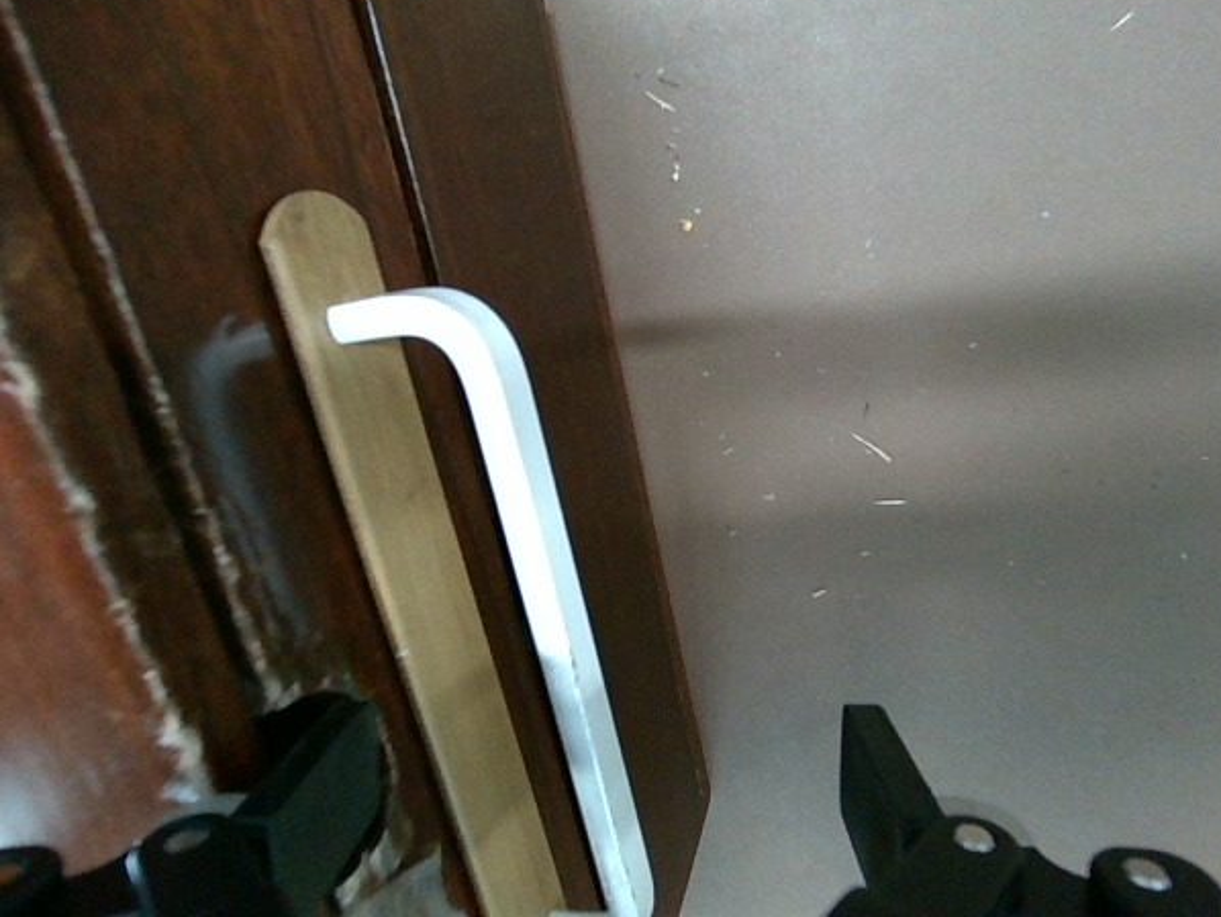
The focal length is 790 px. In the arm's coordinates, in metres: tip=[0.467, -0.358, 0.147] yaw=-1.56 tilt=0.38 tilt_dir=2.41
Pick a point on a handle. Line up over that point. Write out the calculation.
Handle: pixel (513, 529)
Where the gripper would land: (616, 722)
Offset right in the picture ~ -0.018 m
Offset up in the picture ~ 0.045 m
Picture right, in the arm's axes = (cos(yaw), sin(yaw)) = (cos(-1.56), sin(-1.56)) = (0.011, -1.000)
Picture up, in the arm's axes = (-sin(yaw), cos(yaw)) = (1.000, 0.011)
Move = offset right * picture right + offset up * picture up = -0.018 * (0.011, -1.000) + 0.045 * (1.000, 0.011) = (0.045, 0.018) m
Goal = tip + move = (0.467, -0.358) + (0.045, 0.018) = (0.512, -0.340) m
Distance to move = sqrt(0.045**2 + 0.018**2) = 0.048 m
Lined up to begin with (within 0.02 m)? 0.048 >= 0.02, so no
